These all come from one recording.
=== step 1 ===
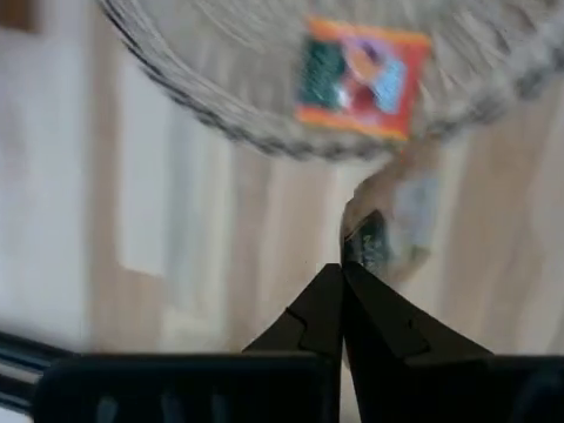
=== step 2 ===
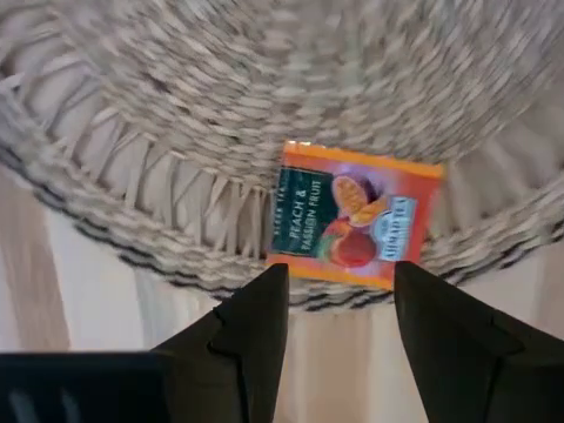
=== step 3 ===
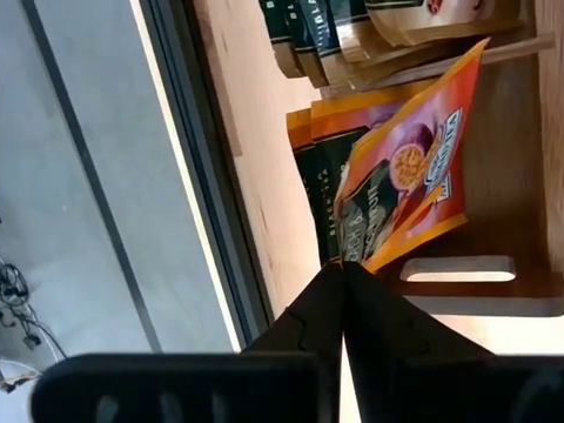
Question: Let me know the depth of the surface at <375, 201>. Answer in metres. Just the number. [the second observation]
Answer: 0.186

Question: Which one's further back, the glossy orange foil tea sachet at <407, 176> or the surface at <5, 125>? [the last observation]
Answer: surface at <5, 125>

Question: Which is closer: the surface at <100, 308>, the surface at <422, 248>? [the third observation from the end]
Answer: surface at <422, 248>

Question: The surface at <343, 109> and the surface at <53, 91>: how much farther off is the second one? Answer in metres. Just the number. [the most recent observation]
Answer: 1.463

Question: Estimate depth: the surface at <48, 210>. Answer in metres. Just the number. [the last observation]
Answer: 1.902

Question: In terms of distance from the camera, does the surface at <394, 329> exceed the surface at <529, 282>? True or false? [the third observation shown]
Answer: False

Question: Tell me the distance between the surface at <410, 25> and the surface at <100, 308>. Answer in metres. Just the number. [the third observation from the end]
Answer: 0.346

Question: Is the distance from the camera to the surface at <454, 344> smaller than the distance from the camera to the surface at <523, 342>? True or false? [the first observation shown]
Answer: True

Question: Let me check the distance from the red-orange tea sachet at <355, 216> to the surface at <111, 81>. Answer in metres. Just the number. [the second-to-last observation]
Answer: 0.134

